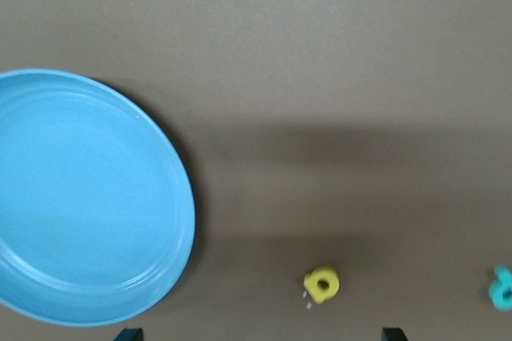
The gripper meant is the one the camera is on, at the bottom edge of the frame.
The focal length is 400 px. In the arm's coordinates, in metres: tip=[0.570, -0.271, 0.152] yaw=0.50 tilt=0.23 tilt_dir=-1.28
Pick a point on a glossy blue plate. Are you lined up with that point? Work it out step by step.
Glossy blue plate: pixel (17, 274)
Going straight down, the gripper lands at: (284, 204)
Error right in the picture ≈ -0.216 m
Error up in the picture ≈ -0.053 m
Picture right, in the arm's axes = (cos(yaw), sin(yaw)) = (cos(0.50), sin(0.50)) = (0.878, 0.479)
Picture up, in the arm's axes = (-sin(yaw), cos(yaw)) = (-0.479, 0.878)
Move = error right · picture right + error up · picture up = -0.216 · (0.878, 0.479) + (-0.053) · (-0.479, 0.878) = (-0.164, -0.150) m
New position = tip + move = (0.570, -0.271) + (-0.164, -0.150) = (0.406, -0.421) m
Length of the move = √((-0.164)² + (-0.150)²) = 0.222 m
Lined up (within 0.02 m)? 0.222 ≥ 0.02, so no
